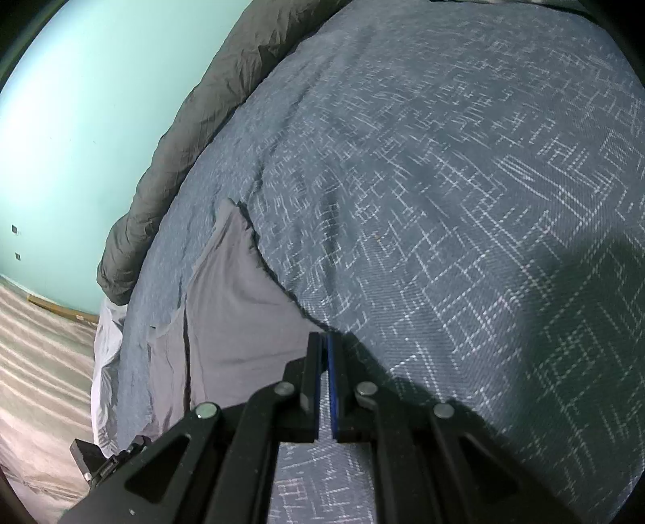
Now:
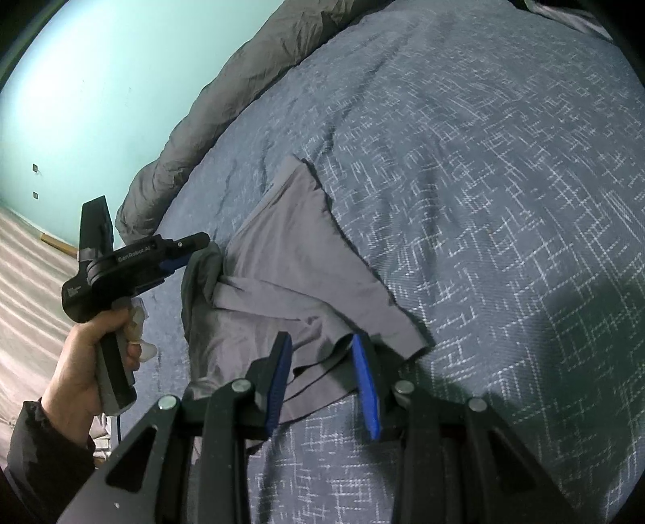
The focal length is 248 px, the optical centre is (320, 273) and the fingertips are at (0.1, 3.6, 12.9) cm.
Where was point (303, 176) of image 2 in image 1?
[236, 218]
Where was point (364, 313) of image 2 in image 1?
[285, 333]
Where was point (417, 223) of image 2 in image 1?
[319, 243]
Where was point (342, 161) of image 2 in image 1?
[267, 197]
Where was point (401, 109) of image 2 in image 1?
[314, 137]
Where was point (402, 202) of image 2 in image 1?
[309, 226]
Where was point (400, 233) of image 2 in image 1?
[308, 256]
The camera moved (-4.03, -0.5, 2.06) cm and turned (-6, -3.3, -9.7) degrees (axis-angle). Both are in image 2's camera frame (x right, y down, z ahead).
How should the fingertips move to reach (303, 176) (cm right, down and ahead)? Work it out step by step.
Same point in image 1: (236, 218)
Lens distortion: too large to triangulate
Depth: about 21.5 cm
Right of the camera: about -1.6 cm
Down from the camera: about -8.9 cm
Offset = (right, down, depth) - fingertips = (-1.6, -8.9, 21.5) - (0.1, 3.6, 12.9) = (-1.7, -12.5, 8.6) cm
Between the fingers? no
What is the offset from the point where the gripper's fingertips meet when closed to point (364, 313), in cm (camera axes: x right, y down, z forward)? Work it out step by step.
Same point in image 1: (285, 333)
Lens distortion: small
With the camera's turn undone = (285, 333) rotated by (6, 3.3, 9.7) degrees = (293, 301)
Shift in x = 293 - 364 = -71 px
Pixels from centre = 293 - 320 = -27 px
Depth = (focal length * move right - pixels from centre * move ahead) / shift = (248 * (-4.03) - (-27) * 2.06) / (-71) = (-999.44 - (-55.62)) / (-71) = -943.82 / (-71) = 13.3 cm
Right of the camera = (x - centre x) * depth / focal length = (364 - 320) * 13.3 / 248 = 2.4 cm
Down from the camera = (y - centre y) * depth / focal length = (313 - 273) * 13.3 / 248 = 2.1 cm
Offset = (right, down, depth) - fingertips = (2.4, 2.1, 13.3) - (0.1, 3.6, 12.9) = (2.3, -1.5, 0.4) cm
Between the fingers? maybe
